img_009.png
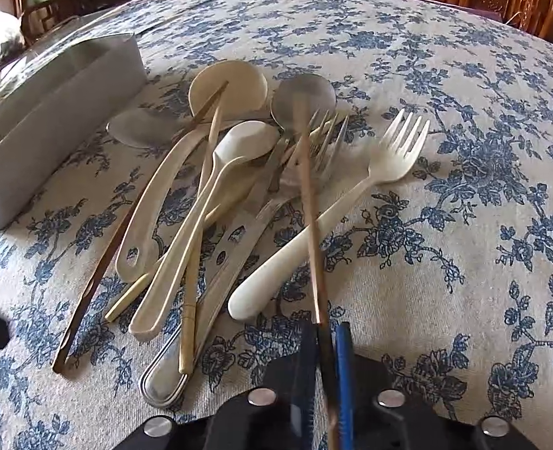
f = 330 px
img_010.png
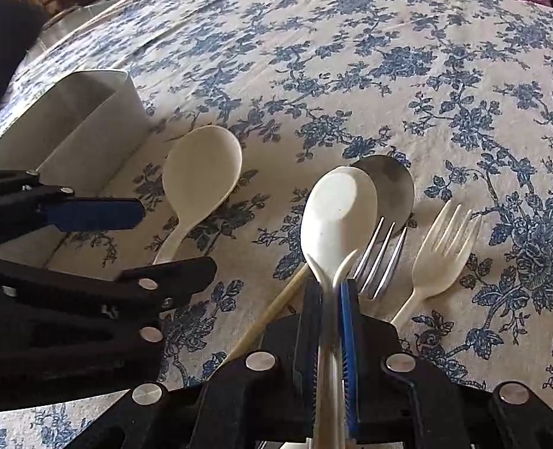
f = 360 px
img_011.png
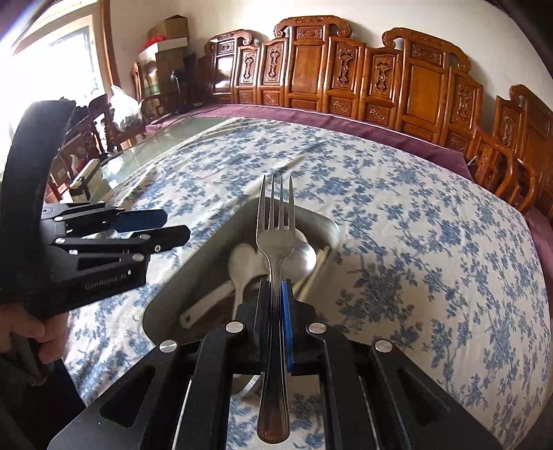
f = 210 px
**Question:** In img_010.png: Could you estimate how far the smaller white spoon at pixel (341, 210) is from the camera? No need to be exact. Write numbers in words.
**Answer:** fourteen centimetres

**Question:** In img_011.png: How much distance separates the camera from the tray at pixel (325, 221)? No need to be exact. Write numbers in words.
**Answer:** twenty-three centimetres

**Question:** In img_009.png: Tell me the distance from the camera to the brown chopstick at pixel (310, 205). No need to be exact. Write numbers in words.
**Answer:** sixteen centimetres

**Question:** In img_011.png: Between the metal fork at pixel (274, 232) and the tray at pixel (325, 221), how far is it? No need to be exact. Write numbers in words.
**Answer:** ten centimetres

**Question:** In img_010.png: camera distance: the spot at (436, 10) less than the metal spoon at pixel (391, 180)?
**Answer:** no

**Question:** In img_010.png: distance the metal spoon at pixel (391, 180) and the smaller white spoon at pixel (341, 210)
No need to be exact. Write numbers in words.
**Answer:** seven centimetres

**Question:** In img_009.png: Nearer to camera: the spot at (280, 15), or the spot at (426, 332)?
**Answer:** the spot at (426, 332)

